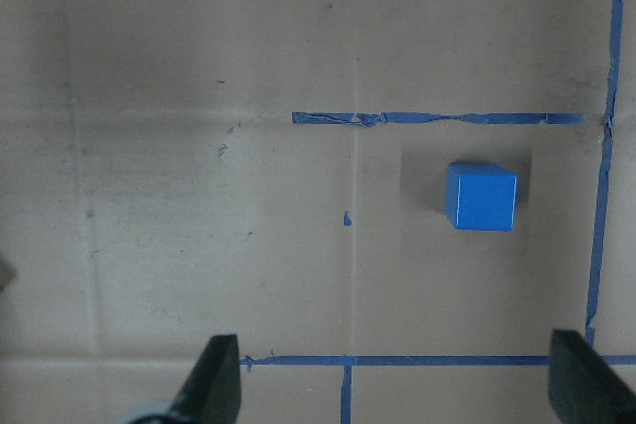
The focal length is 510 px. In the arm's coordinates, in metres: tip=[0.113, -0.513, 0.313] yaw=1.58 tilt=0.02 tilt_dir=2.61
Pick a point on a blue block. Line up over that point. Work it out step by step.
Blue block: pixel (481, 190)
Going straight down, the gripper lands at: (364, 191)
Gap right in the image ≈ 0.096 m
Gap up in the image ≈ 0.006 m
Image right, in the arm's axes = (cos(yaw), sin(yaw)) = (cos(1.58), sin(1.58)) = (-0.009, 1.000)
Image up, in the arm's axes = (-sin(yaw), cos(yaw)) = (-1.000, -0.009)
Move = gap right × image right + gap up × image up = 0.096 × (-0.009, 1.000) + 0.006 × (-1.000, -0.009) = (-0.007, 0.096) m
Target = tip + move = (0.113, -0.513) + (-0.007, 0.096) = (0.106, -0.417) m
Length of the move = √((-0.007)² + 0.096²) = 0.096 m
Lined up to begin with (within 0.02 m)? 0.096 ≥ 0.02, so no
